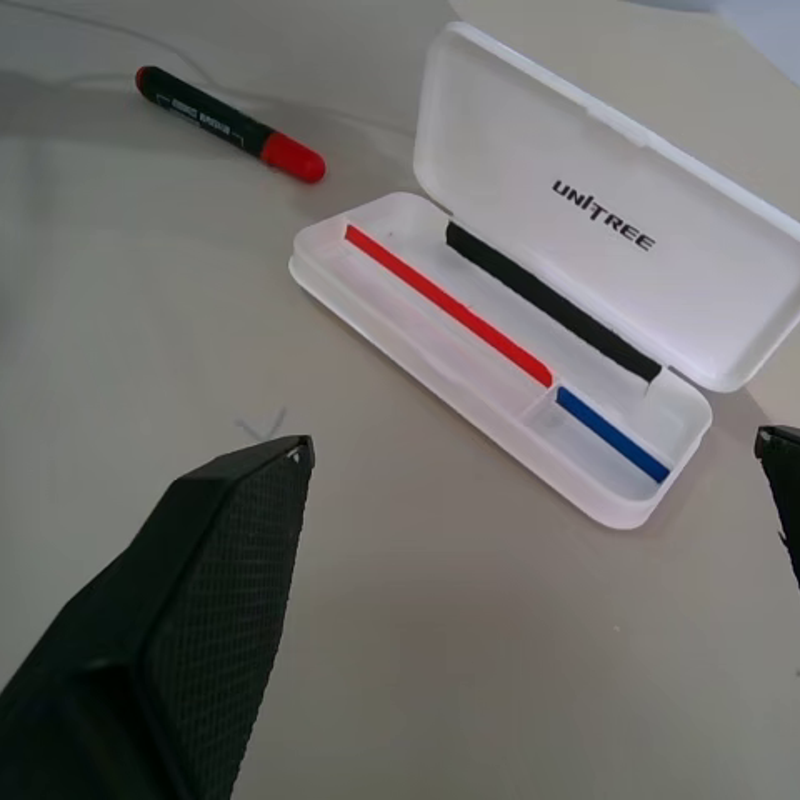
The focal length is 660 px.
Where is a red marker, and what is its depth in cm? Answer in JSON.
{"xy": [227, 120], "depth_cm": 34.7}
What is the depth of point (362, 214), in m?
0.33
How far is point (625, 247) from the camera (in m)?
0.28
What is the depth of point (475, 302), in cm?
31.8
